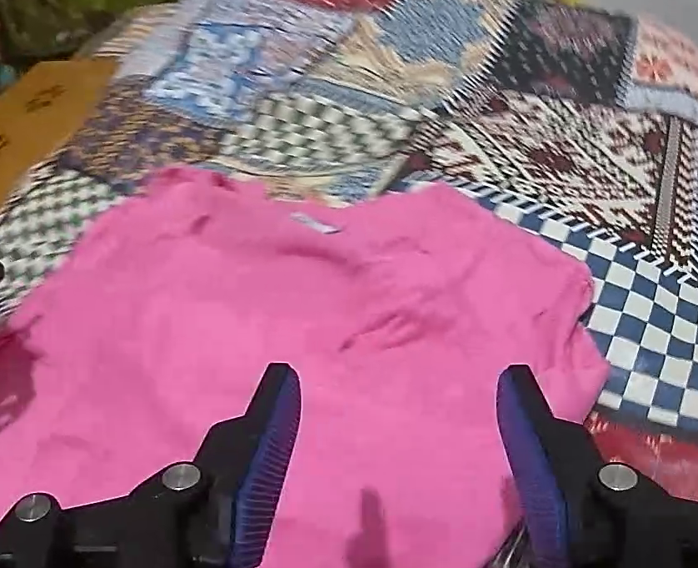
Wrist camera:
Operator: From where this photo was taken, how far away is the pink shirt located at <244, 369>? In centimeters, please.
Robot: 24
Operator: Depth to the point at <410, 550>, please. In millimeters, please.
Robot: 188
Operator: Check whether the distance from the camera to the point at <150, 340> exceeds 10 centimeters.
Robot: yes
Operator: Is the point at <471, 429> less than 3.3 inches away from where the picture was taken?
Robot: no
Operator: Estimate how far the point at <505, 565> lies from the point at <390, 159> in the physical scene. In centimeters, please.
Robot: 26
